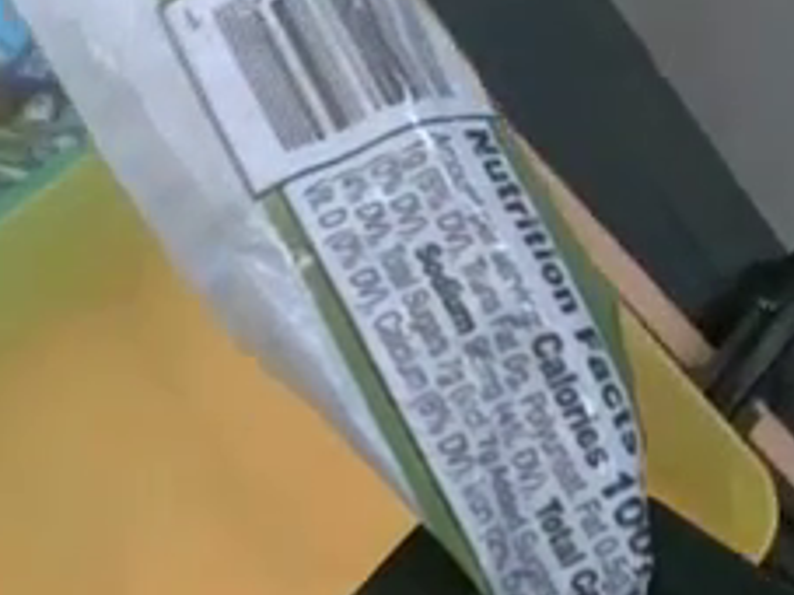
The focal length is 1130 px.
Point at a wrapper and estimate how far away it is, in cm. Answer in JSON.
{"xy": [309, 148], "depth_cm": 9.2}
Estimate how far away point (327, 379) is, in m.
0.092
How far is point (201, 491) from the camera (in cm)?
33.1
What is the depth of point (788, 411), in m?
0.338
